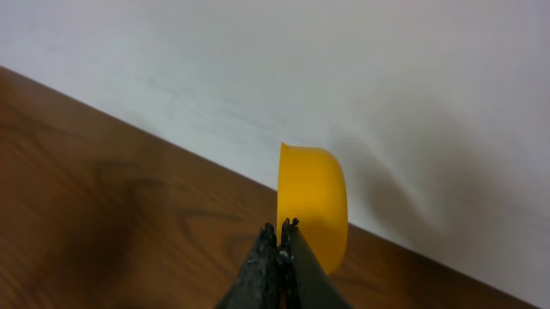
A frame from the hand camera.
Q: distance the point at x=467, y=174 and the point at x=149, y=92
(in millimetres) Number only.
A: 435
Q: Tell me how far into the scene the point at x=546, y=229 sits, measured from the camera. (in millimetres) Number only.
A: 262
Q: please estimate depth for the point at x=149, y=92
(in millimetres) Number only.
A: 441
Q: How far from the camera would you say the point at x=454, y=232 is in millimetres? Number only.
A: 326
